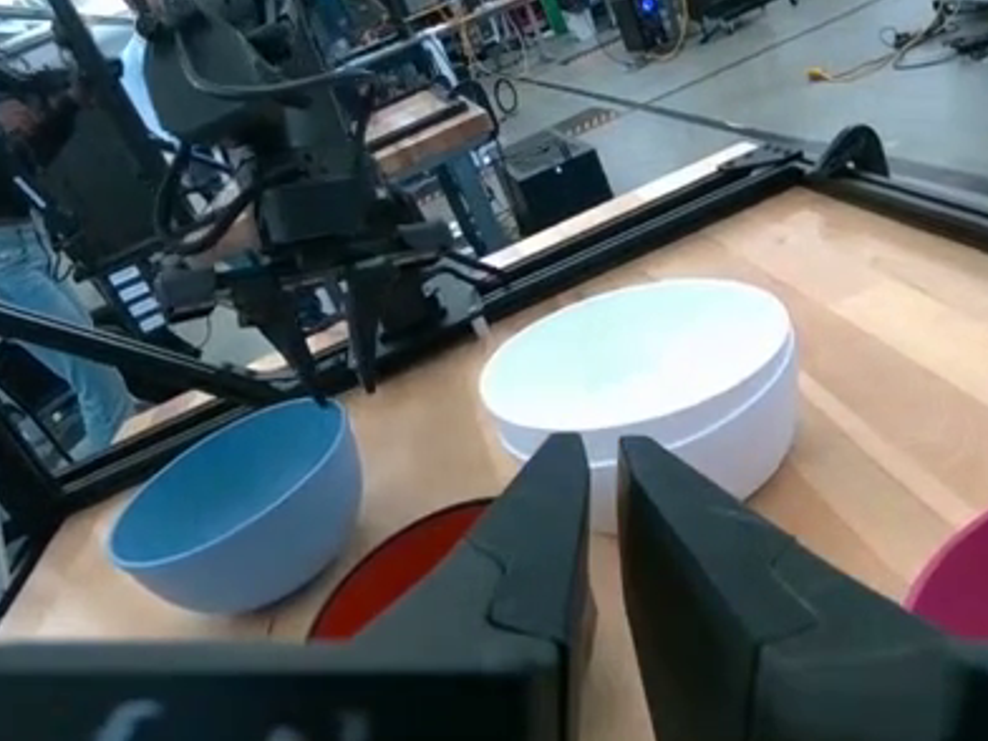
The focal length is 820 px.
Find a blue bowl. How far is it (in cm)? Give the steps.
Location: (210, 560)
Endpoints: (138, 578), (356, 453)
Apparent size = √((356 − 138)² + (578 − 453)²) = 251 px
Actual size ≈ 12.9 cm
Depth = focal length × actual size ÷ apparent size = 820 × 12.9 ÷ 251 = 42.1 cm
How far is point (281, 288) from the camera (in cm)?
48.8
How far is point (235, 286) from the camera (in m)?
0.47
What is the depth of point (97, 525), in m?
0.68
